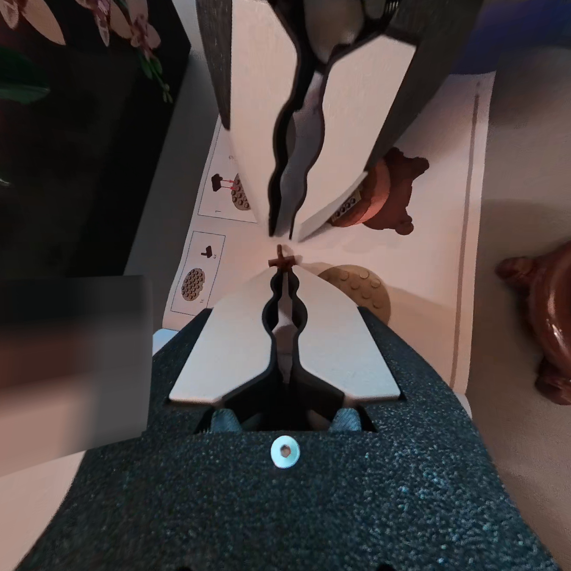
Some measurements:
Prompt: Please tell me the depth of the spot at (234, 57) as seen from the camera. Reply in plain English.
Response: Close to 0.091m.

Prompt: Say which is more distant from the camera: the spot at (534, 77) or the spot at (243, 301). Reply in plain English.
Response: The spot at (534, 77) lies farther out.

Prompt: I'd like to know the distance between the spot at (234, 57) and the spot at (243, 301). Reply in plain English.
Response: About 0.094m, straight-line.

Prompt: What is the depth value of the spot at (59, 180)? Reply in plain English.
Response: Approximately 0.113m.

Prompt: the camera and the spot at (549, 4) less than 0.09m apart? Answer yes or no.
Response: no

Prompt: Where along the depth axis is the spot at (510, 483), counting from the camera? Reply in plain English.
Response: It's about 0.117m away.

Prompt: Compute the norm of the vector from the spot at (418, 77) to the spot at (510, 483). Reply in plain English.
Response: Around 0.184m.

